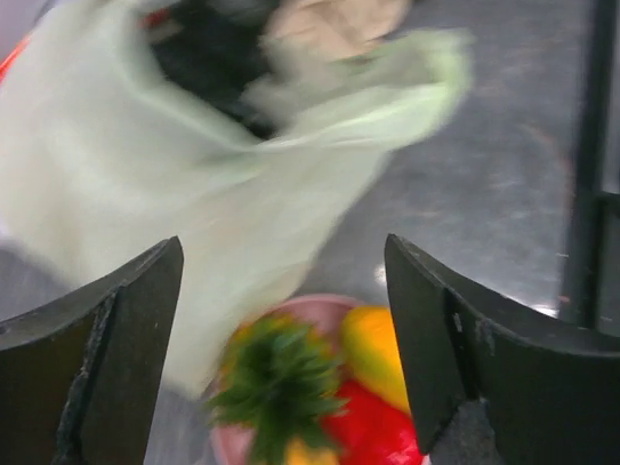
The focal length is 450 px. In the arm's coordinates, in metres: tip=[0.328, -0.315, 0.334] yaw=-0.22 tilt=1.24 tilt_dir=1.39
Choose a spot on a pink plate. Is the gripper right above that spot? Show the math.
Pink plate: pixel (324, 310)
Where the gripper would land: (320, 320)
Error right in the picture ≈ 0.005 m
Error up in the picture ≈ 0.010 m
Picture right, in the arm's axes = (cos(yaw), sin(yaw)) = (cos(-0.22), sin(-0.22)) = (0.976, -0.218)
Picture up, in the arm's axes = (-sin(yaw), cos(yaw)) = (0.218, 0.976)
Move = error right * picture right + error up * picture up = 0.005 * (0.976, -0.218) + 0.010 * (0.218, 0.976) = (0.007, 0.009) m
Goal = tip + move = (0.328, -0.315) + (0.007, 0.009) = (0.335, -0.306) m
Length of the move = sqrt(0.007^2 + 0.009^2) = 0.011 m
Lined up (within 0.02 m)? 0.011 < 0.02, so yes
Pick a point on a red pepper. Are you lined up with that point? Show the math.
Red pepper: pixel (376, 433)
Where the gripper would land: (320, 320)
Error right in the picture ≈ 0.044 m
Error up in the picture ≈ -0.092 m
Picture right, in the arm's axes = (cos(yaw), sin(yaw)) = (cos(-0.22), sin(-0.22)) = (0.976, -0.218)
Picture up, in the arm's axes = (-sin(yaw), cos(yaw)) = (0.218, 0.976)
Move = error right * picture right + error up * picture up = 0.044 * (0.976, -0.218) + (-0.092) * (0.218, 0.976) = (0.023, -0.099) m
Goal = tip + move = (0.328, -0.315) + (0.023, -0.099) = (0.351, -0.414) m
Length of the move = sqrt(0.023^2 + (-0.099)^2) = 0.102 m
Lined up (within 0.02 m)? 0.102 >= 0.02, so no
